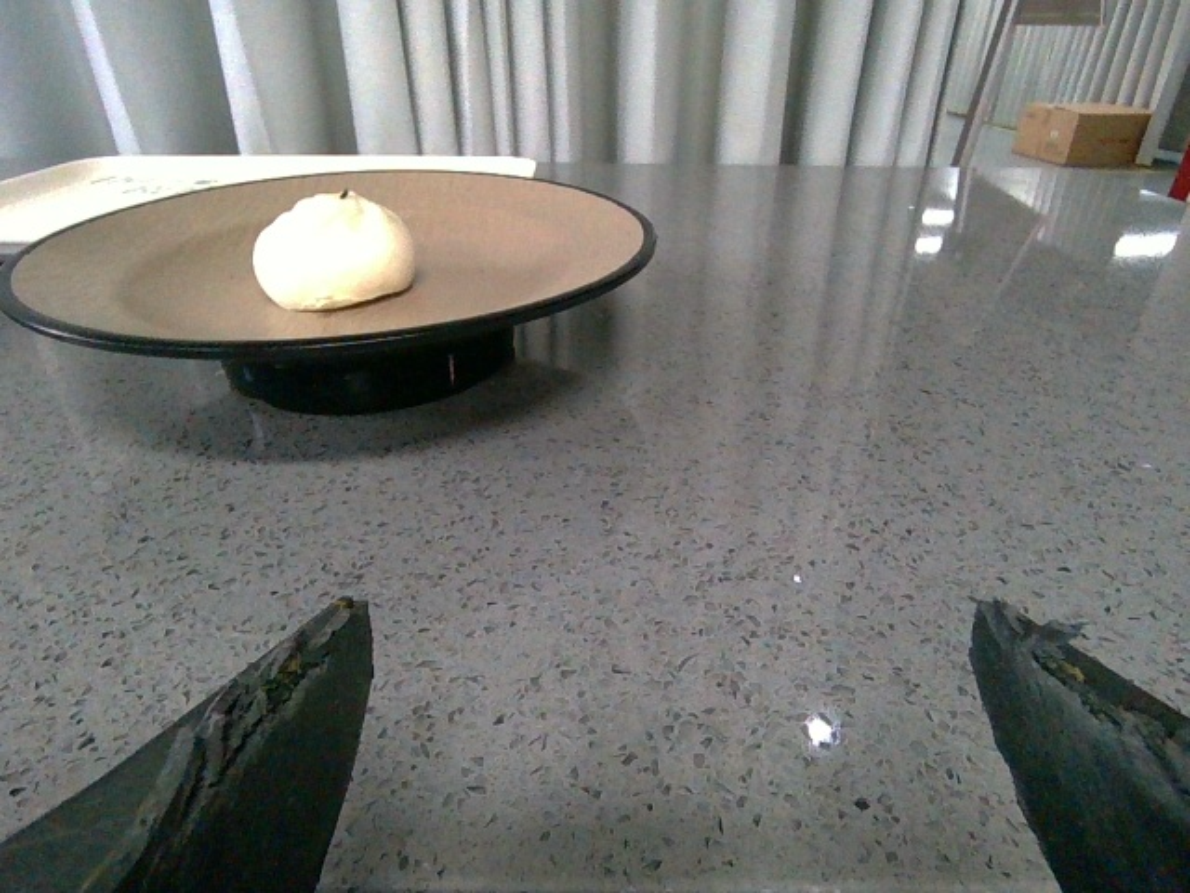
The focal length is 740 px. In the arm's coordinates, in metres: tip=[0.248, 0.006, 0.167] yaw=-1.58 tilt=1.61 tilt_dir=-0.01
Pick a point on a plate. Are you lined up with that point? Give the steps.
Plate: pixel (155, 278)
Where the gripper would land if lowered straight down: (650, 848)
Gap right in the picture: about -0.181 m
Gap up in the picture: about 0.206 m
Picture right, in the arm's axes = (cos(yaw), sin(yaw)) = (cos(-1.58), sin(-1.58)) = (-0.009, -1.000)
Picture up, in the arm's axes = (-sin(yaw), cos(yaw)) = (1.000, -0.009)
Move = gap right * picture right + gap up * picture up = -0.181 * (-0.009, -1.000) + 0.206 * (1.000, -0.009) = (0.208, 0.179) m
Goal = tip + move = (0.248, 0.006) + (0.208, 0.179) = (0.456, 0.185) m
Distance to move = sqrt(0.208^2 + 0.179^2) = 0.274 m
Lined up (within 0.02 m)? 0.274 >= 0.02, so no
